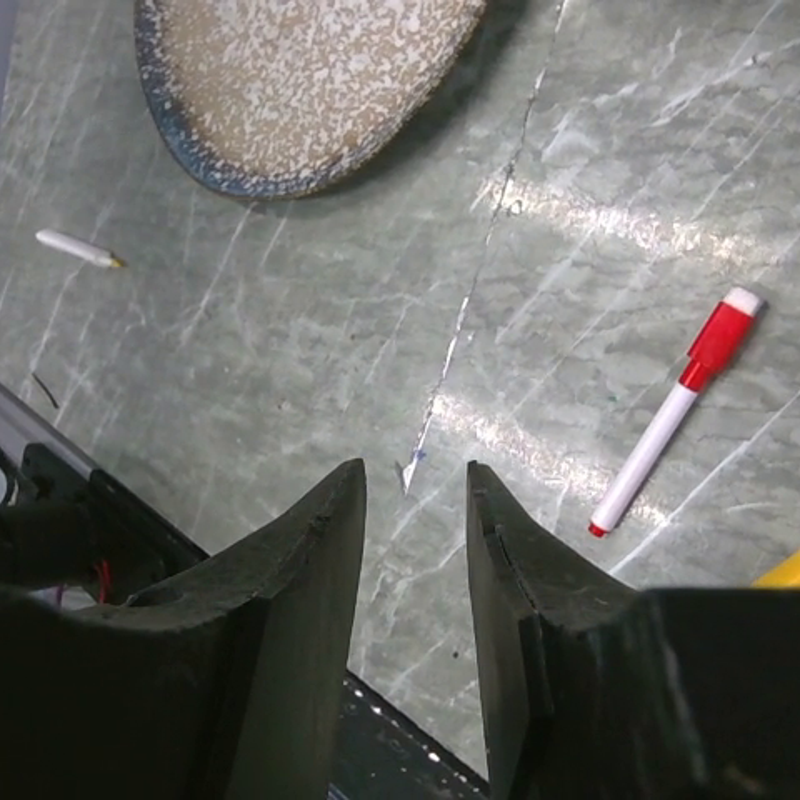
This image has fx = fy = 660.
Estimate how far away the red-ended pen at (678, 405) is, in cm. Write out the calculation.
Actual size ≈ 11.1 cm
Endpoints: (597, 537), (749, 292)
Size in pixels = sqrt((749 - 597)^2 + (537 - 292)^2) = 288 px
Depth = focal length * actual size / size in pixels = 660 * 11.1 / 288 = 25.4 cm
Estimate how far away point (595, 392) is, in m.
0.276
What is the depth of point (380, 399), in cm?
33.8
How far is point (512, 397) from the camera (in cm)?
29.7
